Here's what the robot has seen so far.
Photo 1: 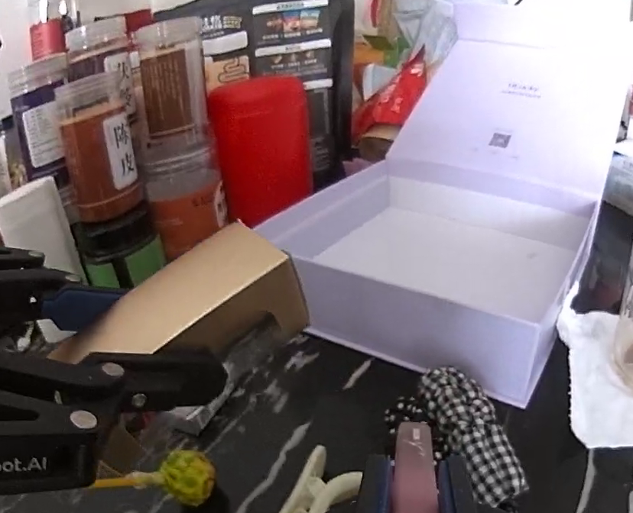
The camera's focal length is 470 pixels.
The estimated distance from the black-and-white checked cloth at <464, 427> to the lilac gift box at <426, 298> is 7.6 cm.
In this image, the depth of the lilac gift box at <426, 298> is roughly 25.3 cm.
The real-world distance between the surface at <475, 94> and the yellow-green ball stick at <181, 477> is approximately 46.5 cm.
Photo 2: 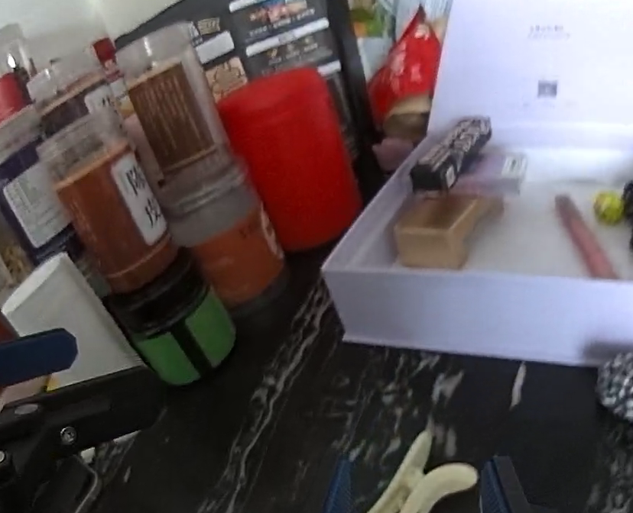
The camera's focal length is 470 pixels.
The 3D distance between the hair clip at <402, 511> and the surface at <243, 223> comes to 23.6 cm.
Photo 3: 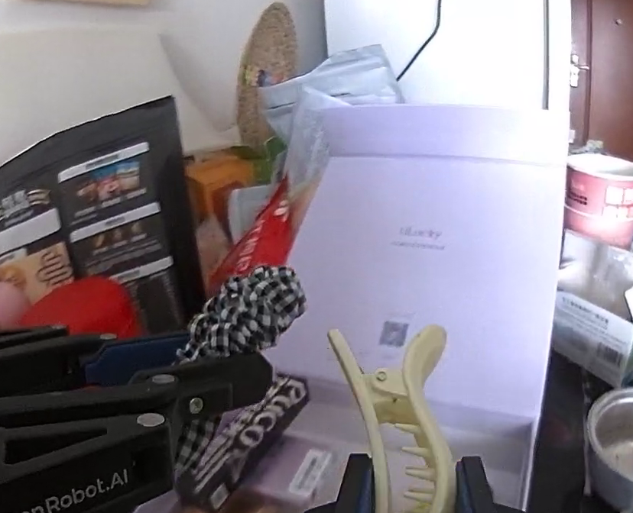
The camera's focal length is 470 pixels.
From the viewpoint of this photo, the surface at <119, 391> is 11.3 cm away.
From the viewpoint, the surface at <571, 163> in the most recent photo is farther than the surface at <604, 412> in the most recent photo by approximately 12.9 cm.
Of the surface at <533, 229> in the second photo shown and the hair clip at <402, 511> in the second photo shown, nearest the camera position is the hair clip at <402, 511> in the second photo shown.
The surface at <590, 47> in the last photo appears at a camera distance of 294.2 cm.
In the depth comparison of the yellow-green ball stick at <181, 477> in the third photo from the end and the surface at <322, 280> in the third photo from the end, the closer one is the yellow-green ball stick at <181, 477> in the third photo from the end.
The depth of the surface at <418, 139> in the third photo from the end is 47.8 cm.
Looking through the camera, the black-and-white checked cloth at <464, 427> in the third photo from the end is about 20.5 cm away.
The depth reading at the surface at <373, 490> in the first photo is 9.1 cm.
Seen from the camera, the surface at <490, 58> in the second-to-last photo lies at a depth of 42.1 cm.
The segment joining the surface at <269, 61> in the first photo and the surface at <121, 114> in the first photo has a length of 21.8 cm.
